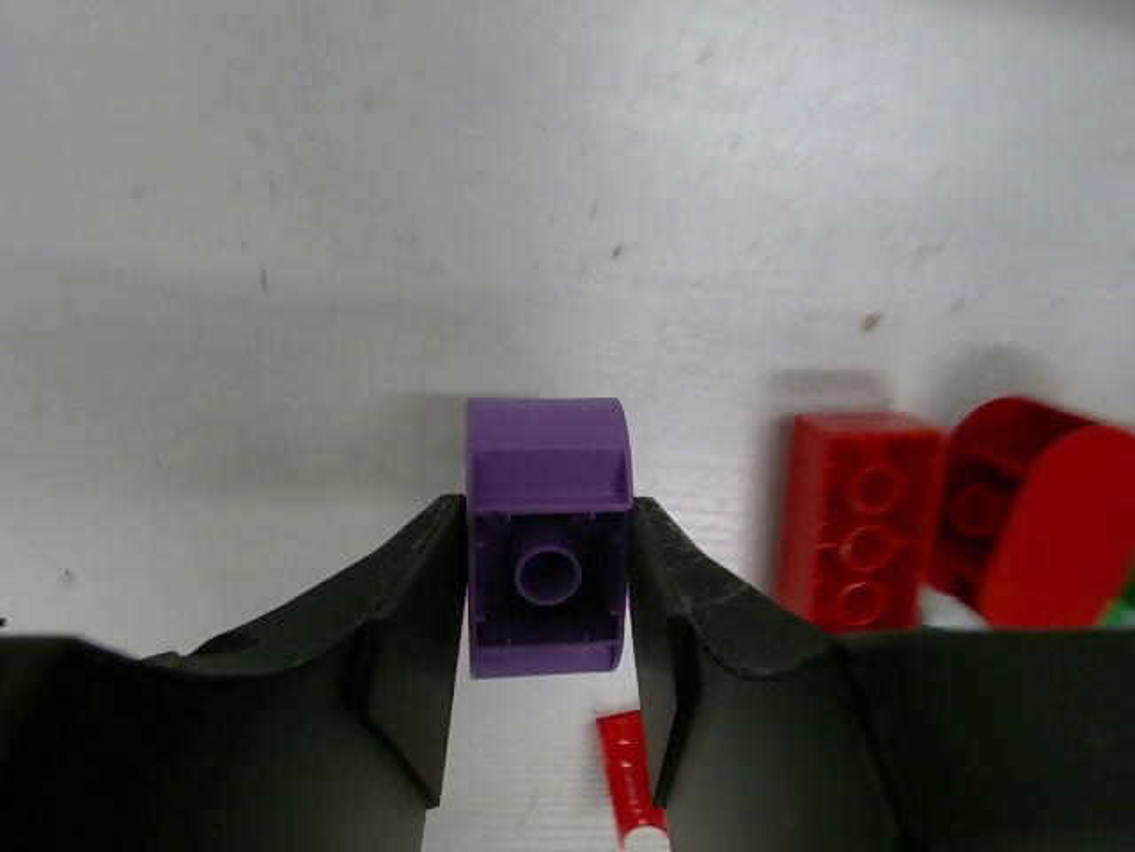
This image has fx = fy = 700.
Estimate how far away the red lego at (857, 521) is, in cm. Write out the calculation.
True size ≈ 3.6 cm
Edge pixels: (788, 514), (933, 529)
Size in pixels = √((933 − 788)² + (529 − 514)²) = 146 px
Depth = focal length × true size / size in pixels = 700 × 3.6 / 146 = 17.3 cm
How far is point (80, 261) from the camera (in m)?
0.16
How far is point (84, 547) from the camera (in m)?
0.18
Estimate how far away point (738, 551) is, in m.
0.20
